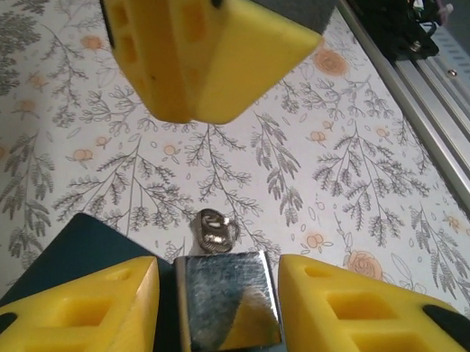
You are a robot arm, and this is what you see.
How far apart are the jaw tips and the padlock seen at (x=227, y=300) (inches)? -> 0.3 inches
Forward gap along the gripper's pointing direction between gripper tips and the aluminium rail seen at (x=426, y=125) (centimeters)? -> 25.2 centimeters
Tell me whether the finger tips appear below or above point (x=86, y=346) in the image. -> above
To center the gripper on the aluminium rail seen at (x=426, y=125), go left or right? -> right
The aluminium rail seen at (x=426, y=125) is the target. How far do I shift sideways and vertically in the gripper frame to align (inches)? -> right: 8.3 inches, down: 2.5 inches
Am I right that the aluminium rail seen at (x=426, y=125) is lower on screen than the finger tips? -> no
